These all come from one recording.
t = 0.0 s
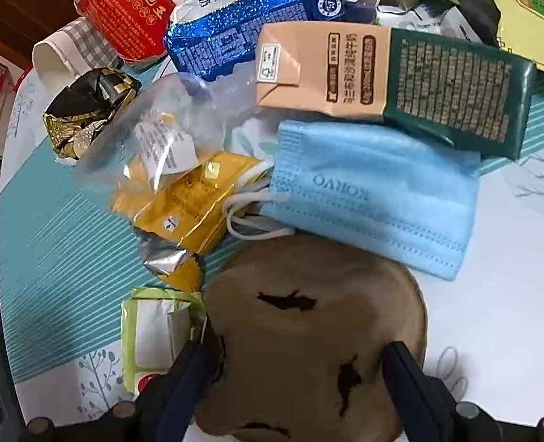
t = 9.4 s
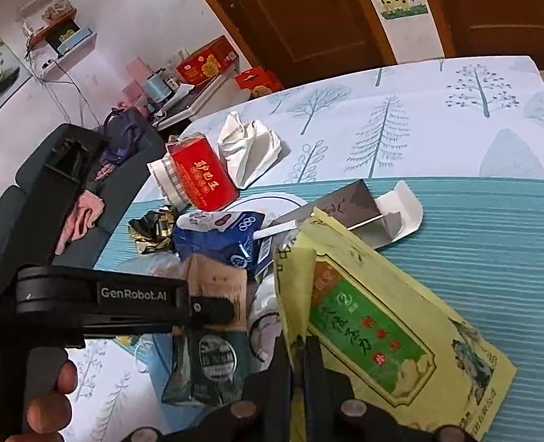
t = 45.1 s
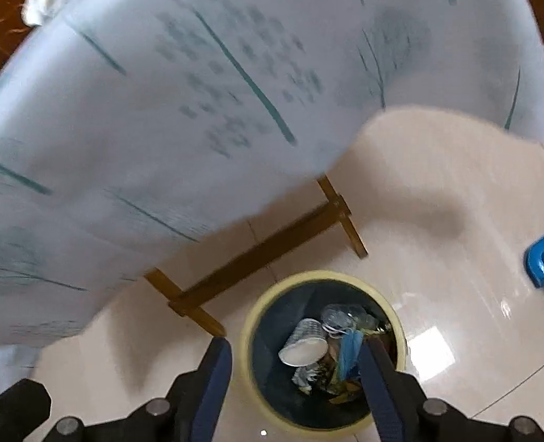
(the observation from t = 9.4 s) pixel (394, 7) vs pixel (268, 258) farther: pixel (394, 7)
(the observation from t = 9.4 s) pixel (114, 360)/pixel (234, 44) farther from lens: pixel (234, 44)
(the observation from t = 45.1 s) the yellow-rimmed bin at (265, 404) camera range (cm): 40.6
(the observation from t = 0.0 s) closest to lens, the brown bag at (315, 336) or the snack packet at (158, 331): brown bag
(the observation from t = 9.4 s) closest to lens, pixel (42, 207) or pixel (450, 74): pixel (42, 207)
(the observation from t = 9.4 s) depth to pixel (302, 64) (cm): 206.3
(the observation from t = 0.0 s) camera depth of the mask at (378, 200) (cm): 11.9
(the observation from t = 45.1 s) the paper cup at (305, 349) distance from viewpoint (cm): 51.0
